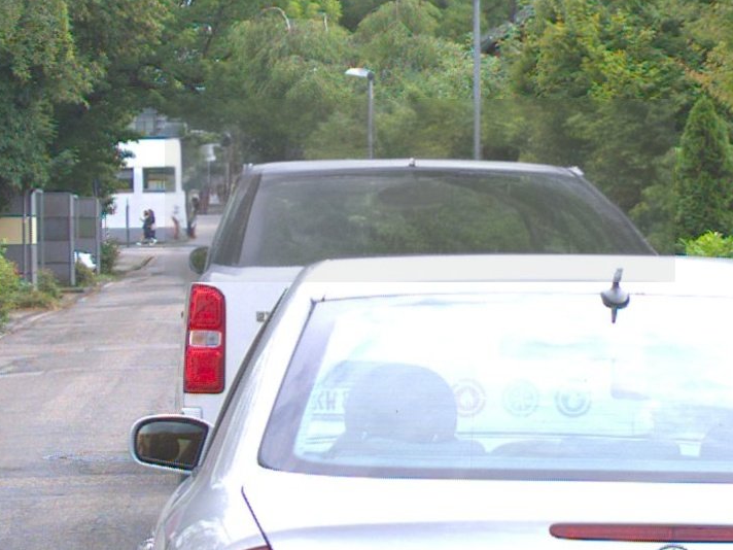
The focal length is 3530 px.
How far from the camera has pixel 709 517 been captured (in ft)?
18.5

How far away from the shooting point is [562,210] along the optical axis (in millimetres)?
13346

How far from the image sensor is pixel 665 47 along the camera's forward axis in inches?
1385

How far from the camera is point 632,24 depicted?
117 ft

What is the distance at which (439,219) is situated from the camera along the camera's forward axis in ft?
43.6

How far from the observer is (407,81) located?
76.3 metres
